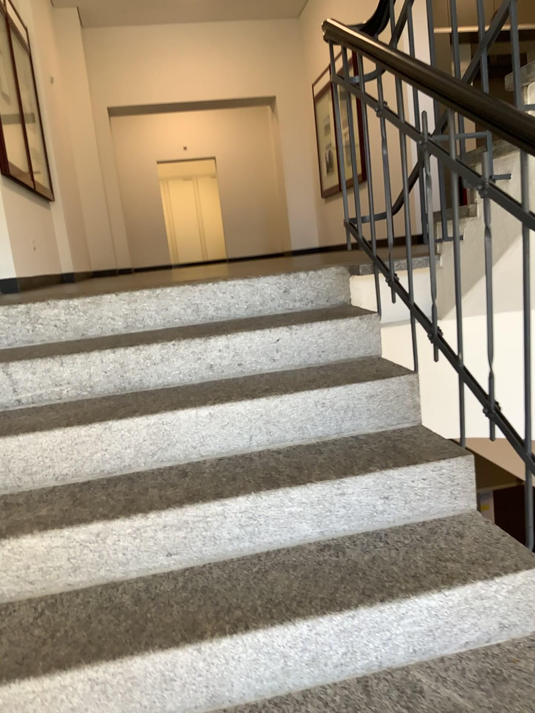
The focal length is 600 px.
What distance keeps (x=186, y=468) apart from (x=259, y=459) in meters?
0.20

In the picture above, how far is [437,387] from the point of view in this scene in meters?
2.45

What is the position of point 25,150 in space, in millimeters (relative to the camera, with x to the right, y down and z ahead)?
(-1778, -1462, 4406)

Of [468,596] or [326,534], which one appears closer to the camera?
[468,596]

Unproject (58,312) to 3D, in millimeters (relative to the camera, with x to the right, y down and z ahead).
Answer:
(-766, -136, 2205)

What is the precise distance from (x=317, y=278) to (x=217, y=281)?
0.40m

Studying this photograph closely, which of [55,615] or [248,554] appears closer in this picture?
[55,615]

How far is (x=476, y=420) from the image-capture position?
227 cm

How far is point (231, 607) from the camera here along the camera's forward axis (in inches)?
49.9

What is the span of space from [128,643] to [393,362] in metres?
1.44

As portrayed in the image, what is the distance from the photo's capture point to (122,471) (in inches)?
66.5

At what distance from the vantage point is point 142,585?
139 centimetres

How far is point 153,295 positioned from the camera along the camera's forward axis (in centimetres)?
228

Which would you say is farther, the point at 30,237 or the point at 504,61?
the point at 30,237

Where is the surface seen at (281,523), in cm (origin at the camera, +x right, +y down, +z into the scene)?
(4, 43, 148)

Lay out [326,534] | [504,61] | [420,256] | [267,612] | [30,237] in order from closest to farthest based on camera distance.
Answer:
[267,612]
[326,534]
[504,61]
[420,256]
[30,237]

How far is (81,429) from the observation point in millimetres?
1655

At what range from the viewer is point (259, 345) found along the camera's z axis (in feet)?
6.65

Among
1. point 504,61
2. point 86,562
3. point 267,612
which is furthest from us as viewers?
point 504,61

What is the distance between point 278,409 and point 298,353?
337 mm

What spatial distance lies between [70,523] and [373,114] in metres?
1.60

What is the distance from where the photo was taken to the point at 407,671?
1239 mm

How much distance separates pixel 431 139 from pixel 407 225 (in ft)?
1.00
